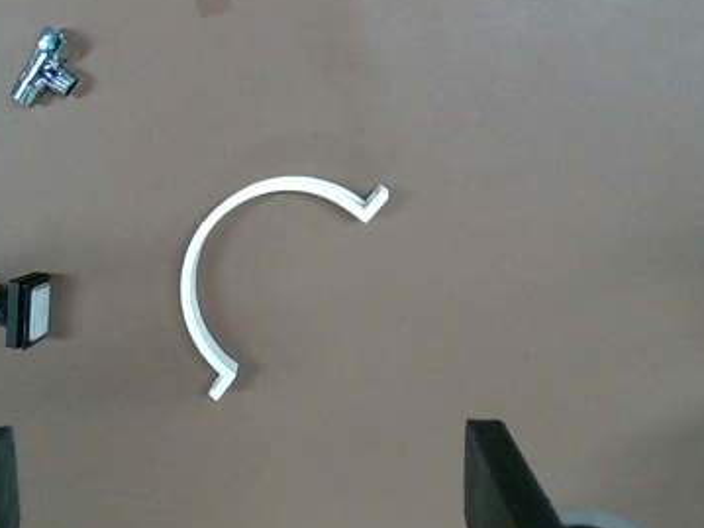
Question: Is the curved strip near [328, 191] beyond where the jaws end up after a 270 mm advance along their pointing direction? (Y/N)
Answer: Y

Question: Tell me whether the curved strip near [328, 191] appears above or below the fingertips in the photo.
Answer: above

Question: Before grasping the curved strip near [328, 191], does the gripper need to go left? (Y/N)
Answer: N

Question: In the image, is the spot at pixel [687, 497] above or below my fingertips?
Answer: below

